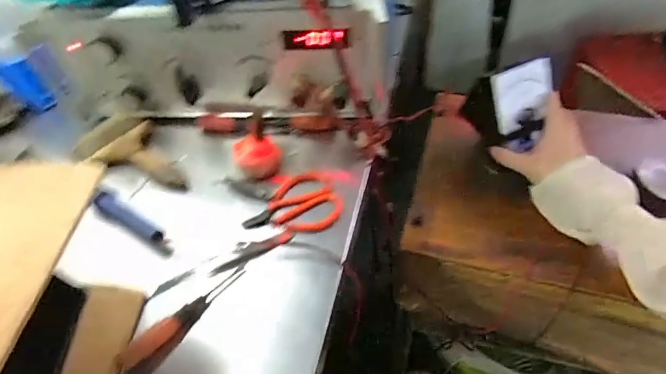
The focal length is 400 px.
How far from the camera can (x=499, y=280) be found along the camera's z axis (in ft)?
1.67

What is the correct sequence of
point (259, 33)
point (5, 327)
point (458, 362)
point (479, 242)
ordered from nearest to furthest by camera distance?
point (5, 327) < point (259, 33) < point (479, 242) < point (458, 362)

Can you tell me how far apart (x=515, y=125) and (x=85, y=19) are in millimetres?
571

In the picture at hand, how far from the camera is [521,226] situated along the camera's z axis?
530mm

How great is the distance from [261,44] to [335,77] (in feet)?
0.31

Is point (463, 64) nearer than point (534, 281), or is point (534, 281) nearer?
point (534, 281)

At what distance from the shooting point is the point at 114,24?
48.4 cm

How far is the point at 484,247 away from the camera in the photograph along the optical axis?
0.53 metres

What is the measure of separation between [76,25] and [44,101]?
5.46 inches

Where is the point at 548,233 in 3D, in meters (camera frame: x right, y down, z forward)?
(0.278, 0.061, 0.519)

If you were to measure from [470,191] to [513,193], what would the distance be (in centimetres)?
5.6

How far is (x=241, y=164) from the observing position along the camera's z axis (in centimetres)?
46.9

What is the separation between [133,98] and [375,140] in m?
0.34

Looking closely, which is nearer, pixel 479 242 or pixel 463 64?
pixel 479 242

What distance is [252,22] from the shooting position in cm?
45.1

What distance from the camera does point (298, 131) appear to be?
21.36 inches

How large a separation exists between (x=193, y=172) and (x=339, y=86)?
264 mm

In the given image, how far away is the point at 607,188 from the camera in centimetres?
46.7

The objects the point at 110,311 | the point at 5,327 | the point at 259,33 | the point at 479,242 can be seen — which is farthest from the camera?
the point at 479,242

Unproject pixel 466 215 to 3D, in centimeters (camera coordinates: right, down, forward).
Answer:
(18.2, 3.9, 55.0)

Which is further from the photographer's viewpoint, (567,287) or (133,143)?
(133,143)

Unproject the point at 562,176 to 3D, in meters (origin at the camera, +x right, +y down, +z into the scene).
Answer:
(0.279, -0.012, 0.490)

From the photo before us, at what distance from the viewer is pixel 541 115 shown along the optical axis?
1.841 feet
